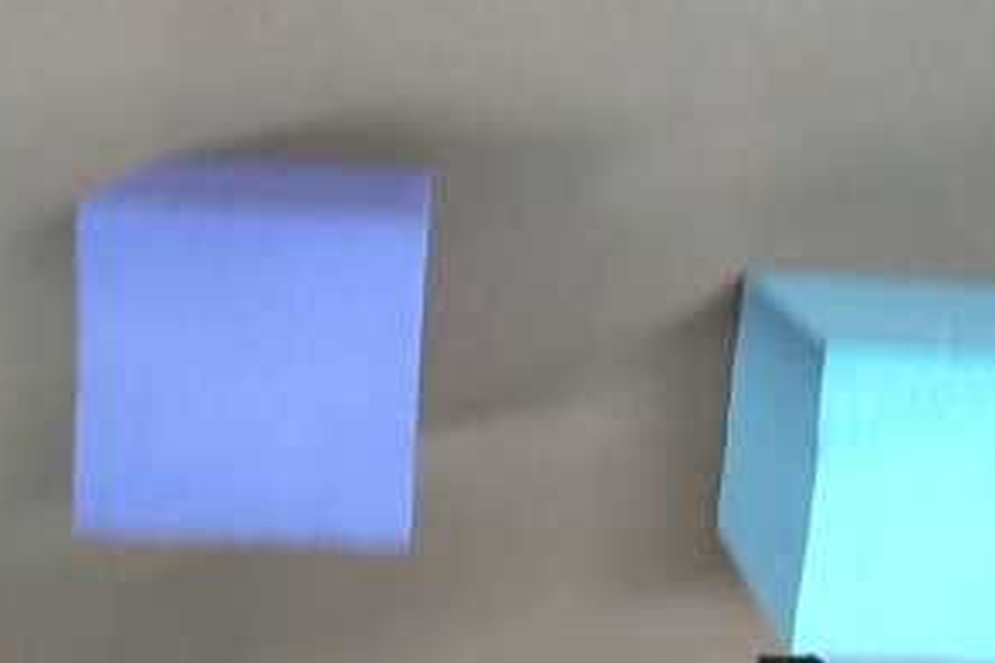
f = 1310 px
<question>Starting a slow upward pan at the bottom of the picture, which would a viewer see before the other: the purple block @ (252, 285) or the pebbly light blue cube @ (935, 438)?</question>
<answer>the pebbly light blue cube</answer>
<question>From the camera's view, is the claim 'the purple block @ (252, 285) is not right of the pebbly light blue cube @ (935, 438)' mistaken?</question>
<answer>no</answer>
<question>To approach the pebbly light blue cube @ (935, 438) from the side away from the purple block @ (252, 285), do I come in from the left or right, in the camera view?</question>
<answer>right</answer>
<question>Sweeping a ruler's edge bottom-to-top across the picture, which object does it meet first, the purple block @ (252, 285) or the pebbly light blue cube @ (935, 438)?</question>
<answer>the pebbly light blue cube</answer>
